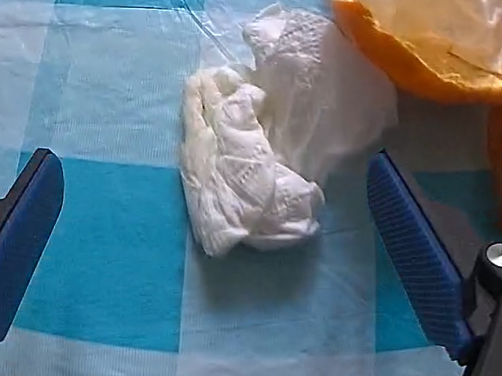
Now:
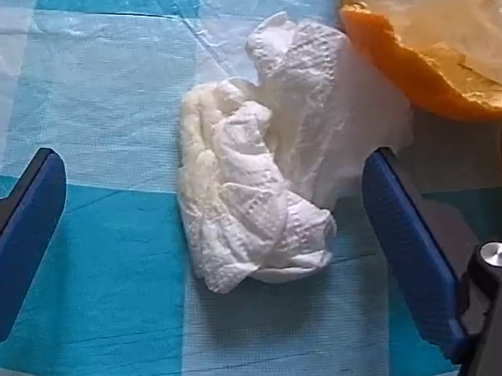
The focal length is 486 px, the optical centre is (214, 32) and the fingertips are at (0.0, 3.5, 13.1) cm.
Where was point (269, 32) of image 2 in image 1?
[265, 21]
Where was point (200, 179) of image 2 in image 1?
[200, 153]
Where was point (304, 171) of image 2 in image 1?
[294, 146]
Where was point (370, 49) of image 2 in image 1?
[355, 35]
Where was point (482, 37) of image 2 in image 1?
[467, 25]
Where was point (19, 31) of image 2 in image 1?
[40, 22]
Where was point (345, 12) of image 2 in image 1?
[334, 2]
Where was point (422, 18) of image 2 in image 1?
[408, 7]
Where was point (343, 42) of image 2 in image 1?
[329, 28]
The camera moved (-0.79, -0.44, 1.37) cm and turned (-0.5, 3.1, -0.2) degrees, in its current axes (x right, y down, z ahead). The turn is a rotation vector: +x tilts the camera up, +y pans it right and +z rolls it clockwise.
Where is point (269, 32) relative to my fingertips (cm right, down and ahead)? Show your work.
In image 1: (265, 21)
Lens distortion: small
Without the rotation = (265, 21) rotated by (0.5, -3.1, 0.2) degrees = (239, 17)
Parallax in x = 239 − 269 = -30 px
Pixels from centre = 239 − 214 = 25 px
Depth = (focal length × move right − pixels from centre × move ahead) / parallax = (486 × (-0.79) − 25 × 1.37) / (-30) = (-383.94 − 34.25) / (-30) = -418.19 / (-30) = 13.9 cm
Right of the camera = (x − centre x) × depth / focal length = (269 − 214) × 13.9 / 486 = 1.6 cm
Down from the camera = (y − centre y) × depth / focal length = (32 − 32) × 13.9 / 486 = 0.0 cm
Offset = (right, down, depth) − fingertips = (1.6, 0.0, 13.9) − (0.0, 3.5, 13.1) = (1.6, -3.5, 0.8) cm
Between the fingers? no
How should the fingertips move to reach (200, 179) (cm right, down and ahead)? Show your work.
In image 1: (200, 153)
Lens distortion: small
Without the rotation = (200, 153) rotated by (0.5, -3.1, 0.2) degrees = (173, 149)
Parallax in y = 149 − 179 = -30 px
Pixels from centre = 149 − 32 = 117 px
Depth = (focal length × move down − pixels from centre × move ahead) / parallax = (486 × (-0.44) − 117 × 1.37) / (-30) = (-213.84 − 160.29) / (-30) = -374.13 / (-30) = 12.5 cm
Right of the camera = (x − centre x) × depth / focal length = (200 − 214) × 12.5 / 486 = -0.4 cm
Down from the camera = (y − centre y) × depth / focal length = (179 − 32) × 12.5 / 486 = 3.8 cm
Offset = (right, down, depth) − fingertips = (-0.4, 3.8, 12.5) − (0.0, 3.5, 13.1) = (-0.4, 0.3, -0.6) cm
Between the fingers? yes
